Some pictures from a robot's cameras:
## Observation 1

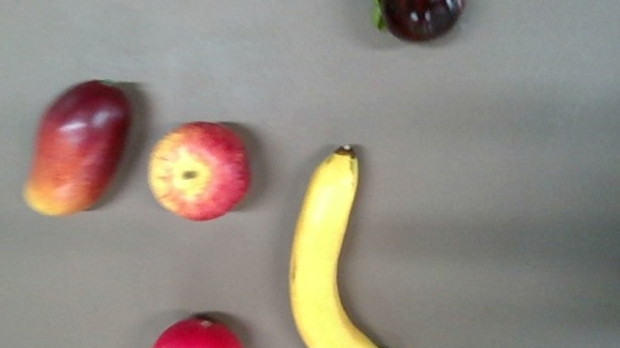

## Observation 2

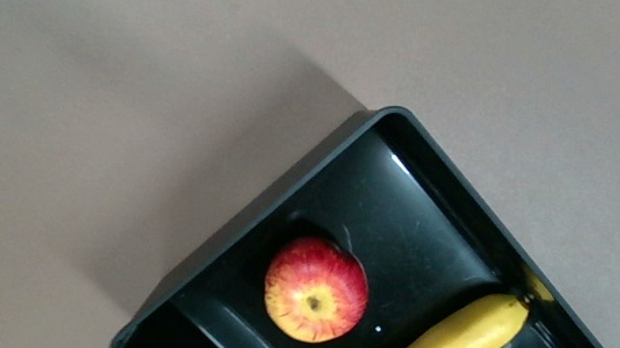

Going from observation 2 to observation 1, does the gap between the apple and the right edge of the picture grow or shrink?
grow

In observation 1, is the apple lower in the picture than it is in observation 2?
no

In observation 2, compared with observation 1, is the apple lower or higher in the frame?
lower

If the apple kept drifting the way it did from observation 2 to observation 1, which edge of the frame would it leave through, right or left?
left

